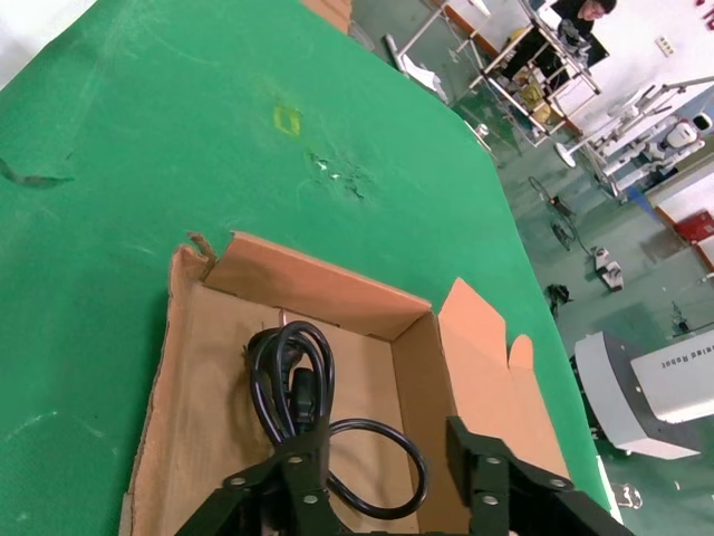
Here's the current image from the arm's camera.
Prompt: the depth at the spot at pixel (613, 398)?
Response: 188.9 cm.

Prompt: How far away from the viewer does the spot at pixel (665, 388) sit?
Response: 195.5 cm.

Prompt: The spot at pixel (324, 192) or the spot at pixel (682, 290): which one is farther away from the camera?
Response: The spot at pixel (682, 290).

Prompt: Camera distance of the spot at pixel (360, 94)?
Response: 60.9 cm.

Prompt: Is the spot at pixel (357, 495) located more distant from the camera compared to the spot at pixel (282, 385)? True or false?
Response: True.

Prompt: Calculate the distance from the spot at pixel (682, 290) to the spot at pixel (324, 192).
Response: 582.1 cm.

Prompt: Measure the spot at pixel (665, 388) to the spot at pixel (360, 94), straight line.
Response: 208.0 cm.

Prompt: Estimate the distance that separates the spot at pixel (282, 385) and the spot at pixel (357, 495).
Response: 10.4 cm.

